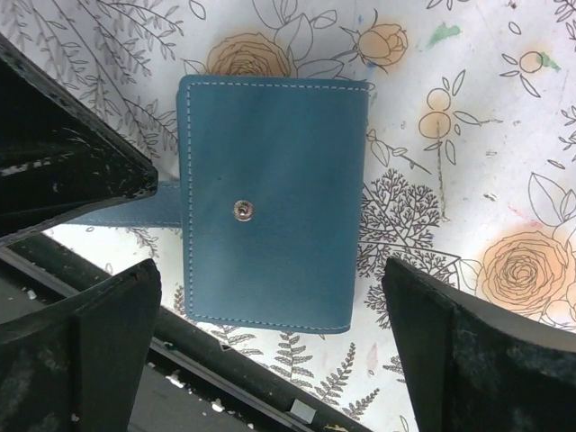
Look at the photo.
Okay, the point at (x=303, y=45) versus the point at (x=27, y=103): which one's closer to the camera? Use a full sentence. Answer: Between the point at (x=303, y=45) and the point at (x=27, y=103), the lens is nearest to the point at (x=27, y=103).
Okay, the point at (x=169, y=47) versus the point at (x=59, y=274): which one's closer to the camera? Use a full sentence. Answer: Between the point at (x=169, y=47) and the point at (x=59, y=274), the lens is nearest to the point at (x=169, y=47).
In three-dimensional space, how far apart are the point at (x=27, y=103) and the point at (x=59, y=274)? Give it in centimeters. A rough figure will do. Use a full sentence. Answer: The point at (x=27, y=103) and the point at (x=59, y=274) sit about 11 centimetres from each other.
